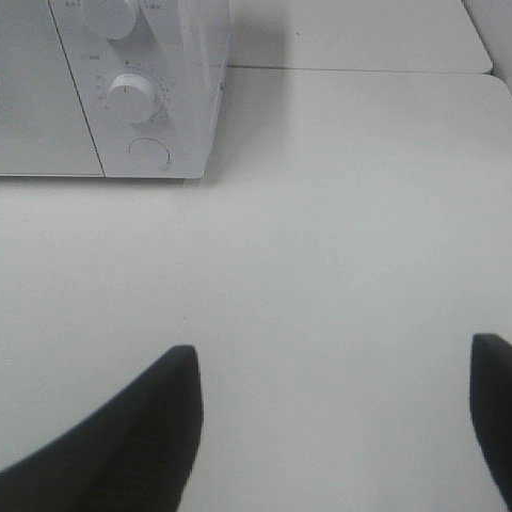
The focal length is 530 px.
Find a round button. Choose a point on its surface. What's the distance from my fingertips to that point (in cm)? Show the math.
Where the fingertips would meet: at (329, 375), depth: about 12.0 cm
Round button: at (149, 154), depth: about 48.9 cm
Ahead = object depth - fingertip depth = 48.9 - 12.0 = 36.9 cm
Right of the fingertips: about -16.3 cm
Down from the fingertips: about -10.7 cm
Total distance = sqrt(ahead^2 + right^2 + down^2) = sqrt(36.9^2 + (-16.3)^2 + (-10.7)^2) = 41.7 cm
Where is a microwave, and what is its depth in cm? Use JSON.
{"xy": [105, 88], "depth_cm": 43.7}
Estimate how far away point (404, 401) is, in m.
0.38
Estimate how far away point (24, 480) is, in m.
0.07
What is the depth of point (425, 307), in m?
0.44
